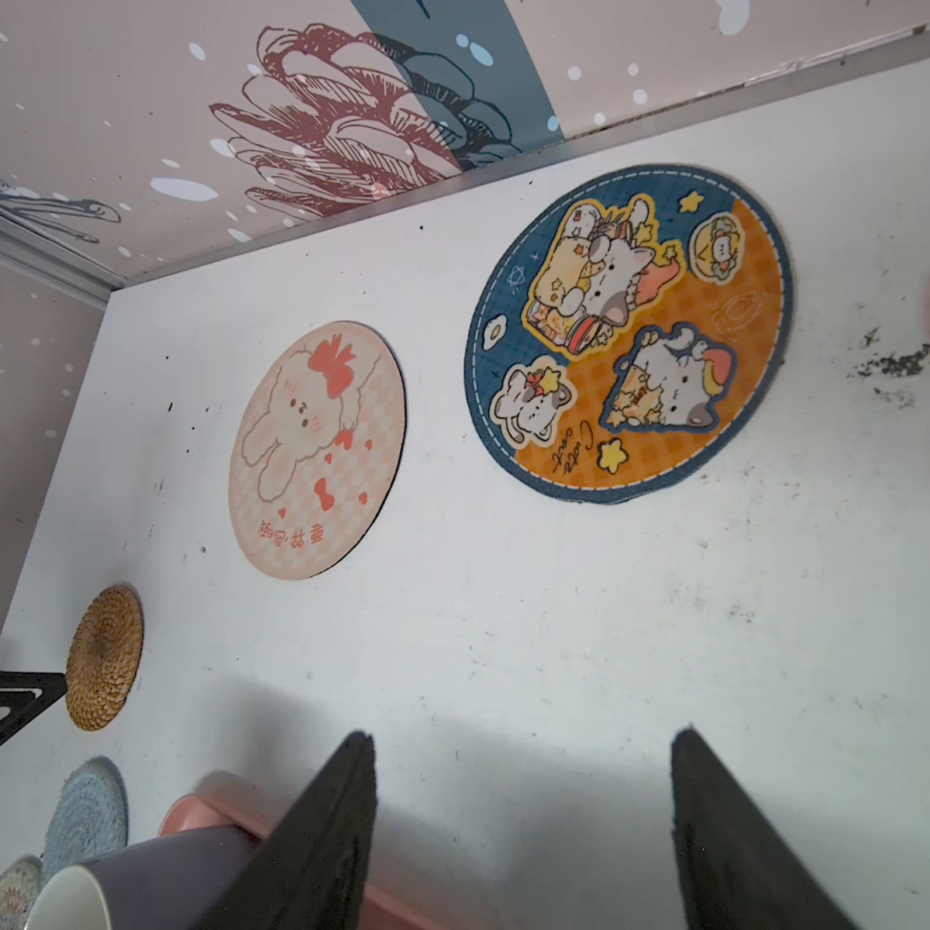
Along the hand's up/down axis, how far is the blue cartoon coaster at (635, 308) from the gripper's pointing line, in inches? 1.2 inches up
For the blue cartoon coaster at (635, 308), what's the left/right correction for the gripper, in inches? 2.3 inches to the right
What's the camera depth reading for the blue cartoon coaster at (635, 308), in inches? around 11.0 inches
